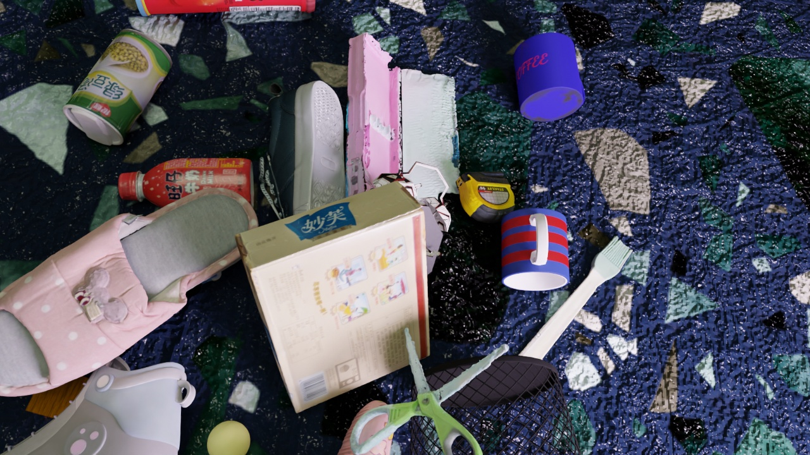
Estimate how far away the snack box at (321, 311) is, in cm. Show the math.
Edges: (318, 207), (376, 380)
Physical size ~ 17.2 cm
Size in pixels = sqrt((376 - 318)**2 + (380 - 207)**2) = 182 px
Focal length ~ 580 px
Depth = focal length * physical size / size in pixels = 580 * 17.2 / 182 = 54.8 cm
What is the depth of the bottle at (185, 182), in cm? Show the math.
Edges: (117, 183), (253, 180)
Physical size ~ 15.0 cm
Size in pixels = sqrt((253 - 117)**2 + (183 - 180)**2) = 136 px
Depth = focal length * physical size / size in pixels = 580 * 15.0 / 136 = 64.0 cm
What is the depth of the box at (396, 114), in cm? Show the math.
Edges: (364, 33), (364, 191)
Physical size ~ 19.5 cm
Size in pixels = 191 - 33 = 158 px
Depth = focal length * physical size / size in pixels = 580 * 19.5 / 158 = 71.6 cm
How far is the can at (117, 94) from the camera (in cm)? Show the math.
Edges: (154, 40), (86, 134)
Physical size ~ 13.3 cm
Size in pixels = sqrt((154 - 86)**2 + (134 - 40)**2) = 116 px
Depth = focal length * physical size / size in pixels = 580 * 13.3 / 116 = 66.5 cm
